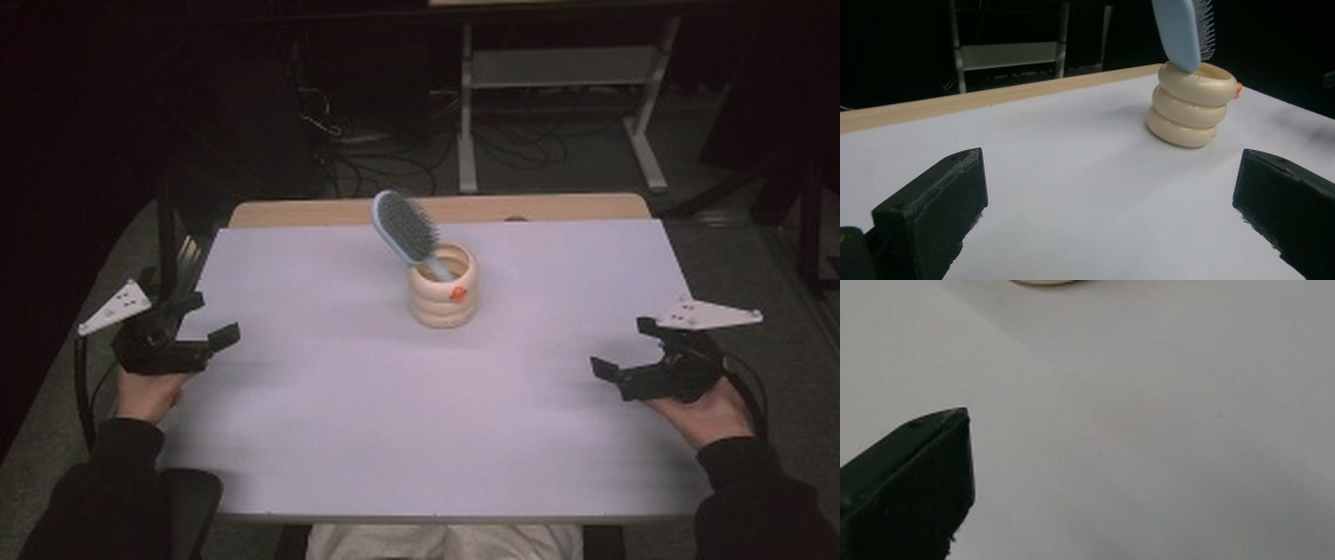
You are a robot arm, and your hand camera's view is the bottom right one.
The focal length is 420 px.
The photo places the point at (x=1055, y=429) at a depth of 21.7 centimetres.
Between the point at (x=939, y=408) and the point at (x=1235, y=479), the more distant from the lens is the point at (x=939, y=408).
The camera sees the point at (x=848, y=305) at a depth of 30.9 centimetres.
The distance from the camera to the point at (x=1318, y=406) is 20.2 centimetres.
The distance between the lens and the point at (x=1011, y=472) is 20.5 centimetres.
